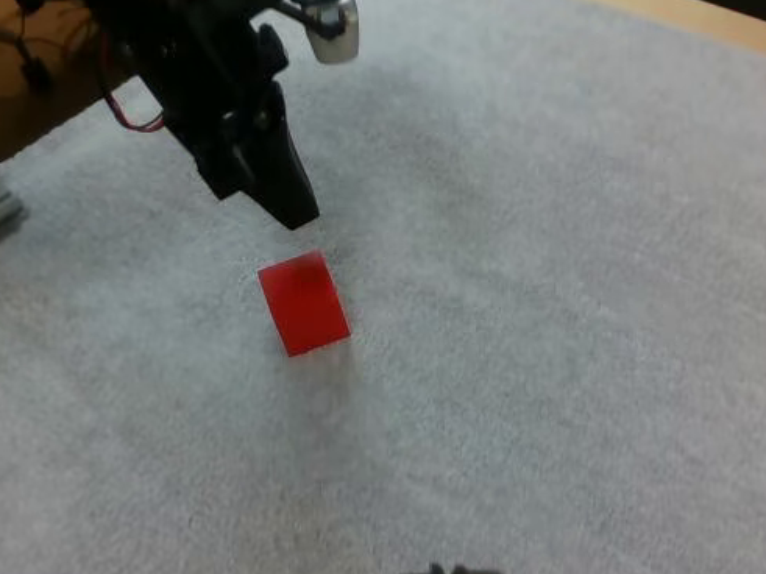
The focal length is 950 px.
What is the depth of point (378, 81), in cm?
71.8
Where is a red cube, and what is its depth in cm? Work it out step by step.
Position in the image: (304, 303)
Edges: (288, 260), (319, 347)
Apparent span = sqrt((319 - 288)**2 + (347 - 260)**2) = 92 px
Actual span ~ 5.4 cm
Distance from the camera = focal length * actual span / apparent span = 950 * 5.4 / 92 = 55.8 cm
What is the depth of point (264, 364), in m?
0.56
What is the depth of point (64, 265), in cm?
65.1
